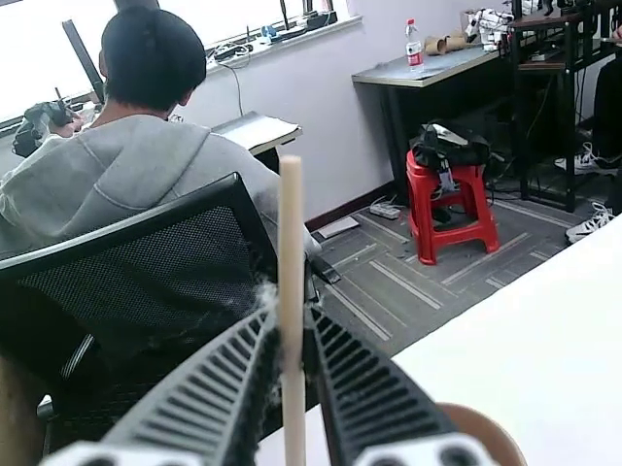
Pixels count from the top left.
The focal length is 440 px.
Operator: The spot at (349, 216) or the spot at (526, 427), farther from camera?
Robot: The spot at (349, 216).
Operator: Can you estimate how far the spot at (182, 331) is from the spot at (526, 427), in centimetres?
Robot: 52 centimeters.
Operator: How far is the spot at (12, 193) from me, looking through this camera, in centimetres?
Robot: 75 centimeters.
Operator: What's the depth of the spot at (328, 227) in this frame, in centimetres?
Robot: 255 centimeters.
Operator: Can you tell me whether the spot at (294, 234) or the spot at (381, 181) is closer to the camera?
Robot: The spot at (294, 234).
